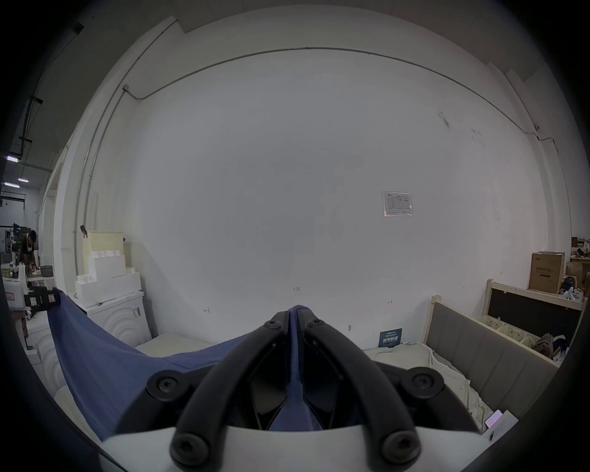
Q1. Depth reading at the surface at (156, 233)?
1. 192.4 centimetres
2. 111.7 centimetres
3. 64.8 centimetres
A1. 2.

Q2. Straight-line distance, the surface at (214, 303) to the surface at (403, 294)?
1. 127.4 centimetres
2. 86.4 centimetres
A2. 1.

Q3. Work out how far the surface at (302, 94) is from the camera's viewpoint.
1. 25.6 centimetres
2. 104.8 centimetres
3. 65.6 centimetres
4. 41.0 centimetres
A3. 2.

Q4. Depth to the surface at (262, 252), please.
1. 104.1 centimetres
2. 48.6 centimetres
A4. 1.

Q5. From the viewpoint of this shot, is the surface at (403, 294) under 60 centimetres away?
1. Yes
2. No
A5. 2.

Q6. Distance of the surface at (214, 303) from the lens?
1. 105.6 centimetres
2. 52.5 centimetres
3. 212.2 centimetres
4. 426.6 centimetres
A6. 1.

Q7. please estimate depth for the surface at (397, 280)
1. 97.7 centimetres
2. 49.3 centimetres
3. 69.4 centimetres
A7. 1.

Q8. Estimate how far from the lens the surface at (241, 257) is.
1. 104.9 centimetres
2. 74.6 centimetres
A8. 1.

